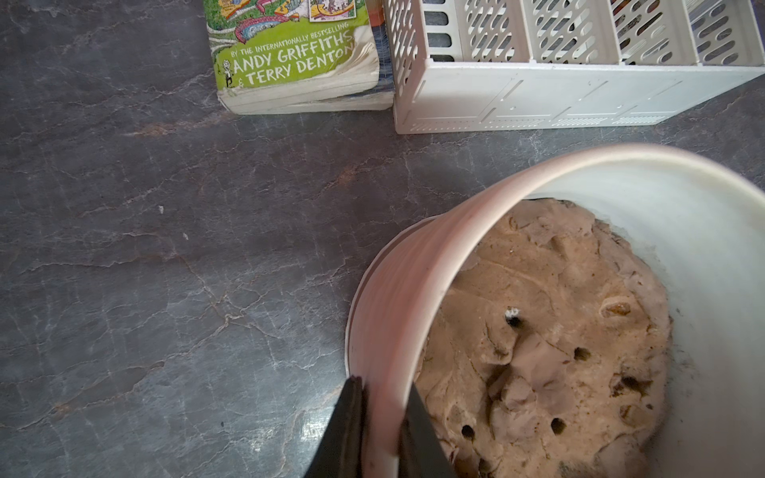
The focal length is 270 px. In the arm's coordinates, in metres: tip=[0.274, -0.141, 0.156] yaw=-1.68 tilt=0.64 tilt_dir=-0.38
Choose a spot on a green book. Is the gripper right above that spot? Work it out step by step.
Green book: pixel (293, 50)
Spot straight below the gripper: (379, 389)
Error right in the image ≈ -0.050 m
Error up in the image ≈ 0.207 m
Image right, in the arm's axes = (cos(yaw), sin(yaw)) = (cos(-1.68), sin(-1.68)) = (-0.109, -0.994)
Image up, in the arm's axes = (-sin(yaw), cos(yaw)) = (0.994, -0.109)
Move = error right × image right + error up × image up = -0.050 × (-0.109, -0.994) + 0.207 × (0.994, -0.109) = (0.211, 0.027) m
Target = tip + move = (0.274, -0.141) + (0.211, 0.027) = (0.485, -0.114) m
Length of the move = √(0.211² + 0.027²) = 0.213 m
Lined up (within 0.02 m)? 0.213 ≥ 0.02, so no
